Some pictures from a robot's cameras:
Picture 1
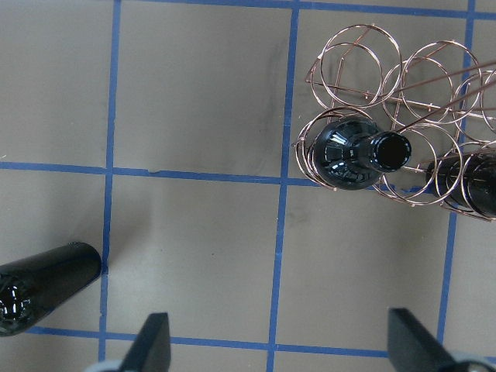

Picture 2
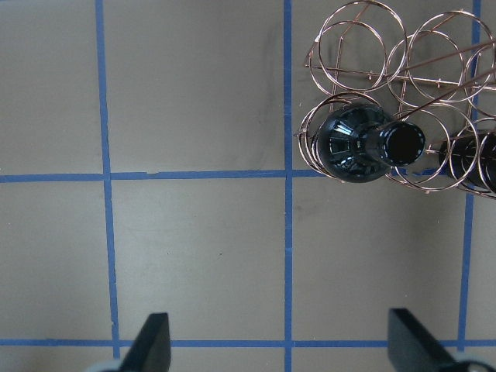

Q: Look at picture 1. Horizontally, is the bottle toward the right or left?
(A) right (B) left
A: B
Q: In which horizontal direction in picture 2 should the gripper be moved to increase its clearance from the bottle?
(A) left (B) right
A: A
